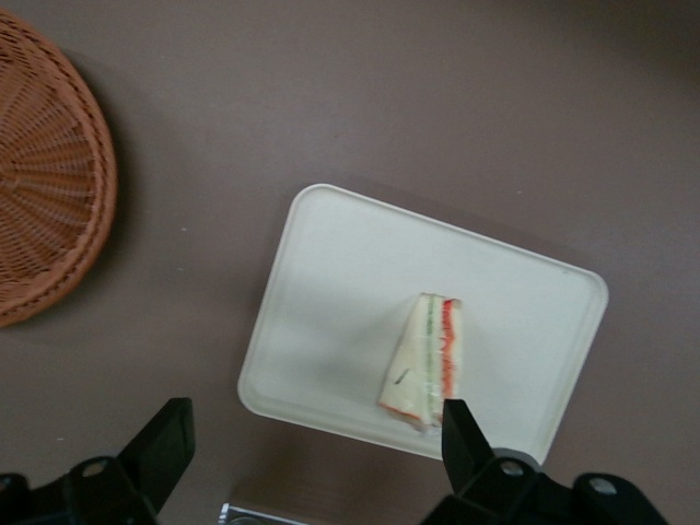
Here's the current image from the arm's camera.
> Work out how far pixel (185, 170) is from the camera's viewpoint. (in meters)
0.437 meters
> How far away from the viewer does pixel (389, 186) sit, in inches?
18.0 inches
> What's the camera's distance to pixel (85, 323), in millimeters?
449 millimeters
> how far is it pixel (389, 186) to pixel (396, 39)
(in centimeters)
15.0 centimeters
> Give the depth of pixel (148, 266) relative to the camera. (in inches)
17.6 inches
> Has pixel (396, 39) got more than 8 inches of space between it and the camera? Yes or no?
Yes
